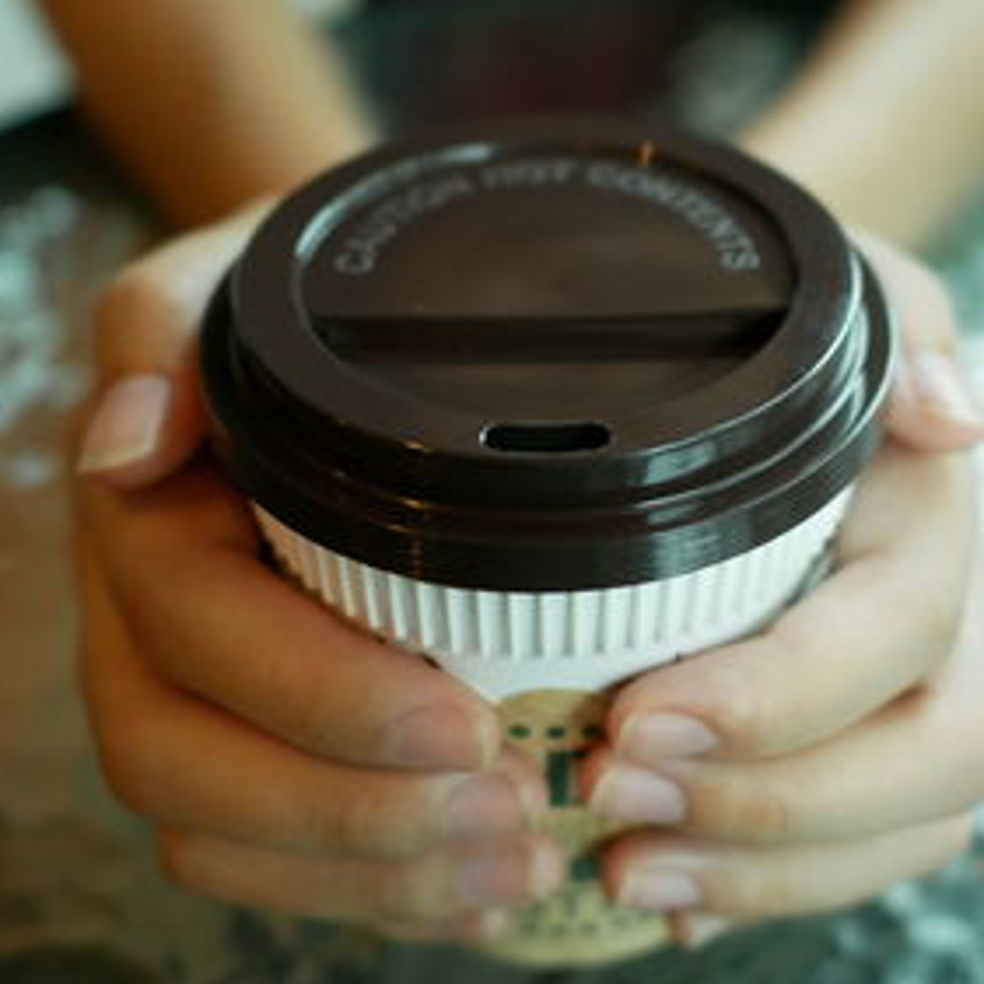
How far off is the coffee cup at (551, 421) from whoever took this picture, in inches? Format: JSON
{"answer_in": 11.3}
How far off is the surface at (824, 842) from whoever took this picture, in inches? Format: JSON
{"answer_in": 13.8}
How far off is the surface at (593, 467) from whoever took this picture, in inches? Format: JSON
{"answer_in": 11.1}
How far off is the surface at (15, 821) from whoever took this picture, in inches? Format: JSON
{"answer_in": 14.6}
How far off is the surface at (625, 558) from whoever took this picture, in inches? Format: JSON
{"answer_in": 11.1}
